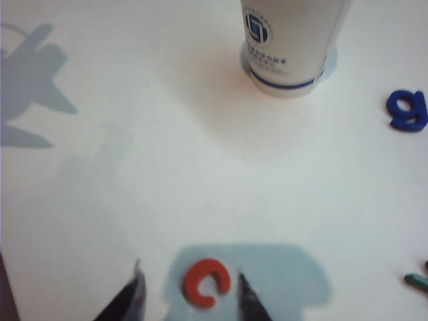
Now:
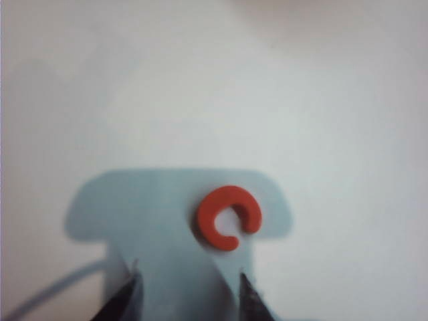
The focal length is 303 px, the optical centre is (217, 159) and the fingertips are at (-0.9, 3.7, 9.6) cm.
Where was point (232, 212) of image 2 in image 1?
[212, 278]
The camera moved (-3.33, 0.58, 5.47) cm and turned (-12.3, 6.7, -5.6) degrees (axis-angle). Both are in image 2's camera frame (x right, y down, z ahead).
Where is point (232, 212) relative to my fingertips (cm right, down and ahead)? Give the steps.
Same point in image 1: (212, 278)
Lens distortion: small
Corrected for the turn = (212, 278) rotated by (12.3, -6.7, 5.6) degrees = (170, 206)
Shift in x = 170 - 232 = -62 px
Pixels from centre = 170 - 217 = -47 px
Depth = (focal length · move right - pixels from centre · move ahead) / shift = (303 · (-3.33) - (-47) · 5.47) / (-62) = (-1008.99 - (-257.09)) / (-62) = -751.9 / (-62) = 12.1 cm
Right of the camera = (x - centre x) · depth / focal length = (232 - 217) · 12.1 / 303 = 0.6 cm
Down from the camera = (y - centre y) · depth / focal length = (212 - 159) · 12.1 / 303 = 2.1 cm
From the fingertips = (right, down, depth) - fingertips = (0.6, 2.1, 12.1) - (-0.9, 3.7, 9.6) = (1.5, -1.6, 2.5) cm
Would the fingertips close on that exact spot? no
